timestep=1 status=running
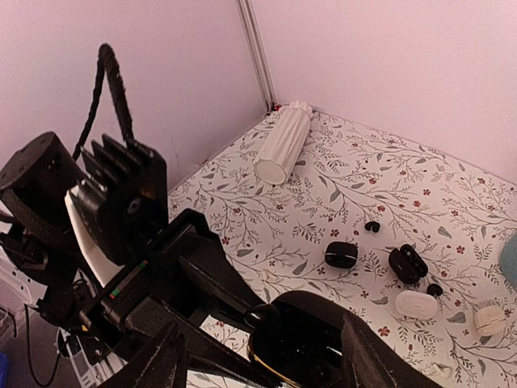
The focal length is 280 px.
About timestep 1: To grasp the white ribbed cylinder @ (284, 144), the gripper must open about 7.8 centimeters.
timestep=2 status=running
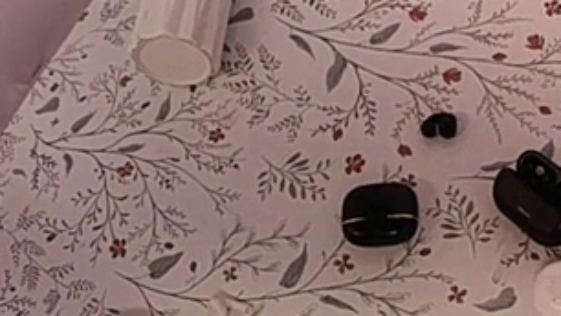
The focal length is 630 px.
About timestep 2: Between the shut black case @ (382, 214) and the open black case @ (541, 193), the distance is 10.8 centimeters.
